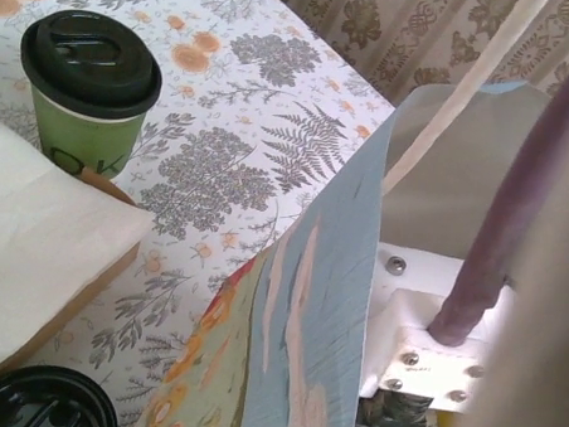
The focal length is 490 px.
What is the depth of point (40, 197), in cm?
34.6
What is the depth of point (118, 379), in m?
0.358
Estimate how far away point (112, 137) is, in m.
0.360
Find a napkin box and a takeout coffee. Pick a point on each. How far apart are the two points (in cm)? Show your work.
Napkin box: at (9, 362), depth ≈ 29.8 cm
Takeout coffee: at (93, 74), depth ≈ 32.1 cm
Gap in the image plane ≈ 19.0 cm
Depth gap = 32.1 - 29.8 = 2.3 cm
Straight-line distance = √(gap in the image plane² + depth gap²) = √(19.0² + 2.3²) = 19.1 cm
